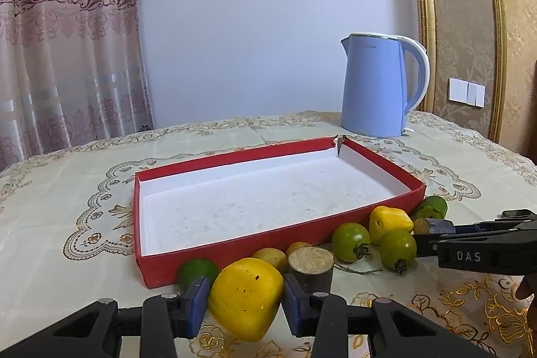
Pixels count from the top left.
Not the length, the width: how wide is the yellow fruit at column 245, row 294 (cm)? Format: JSON
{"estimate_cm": 3.4}

Seen from the camera, which is farther off, the yellow fruit at column 245, row 294 or the red box? Format: JSON
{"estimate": "red box"}

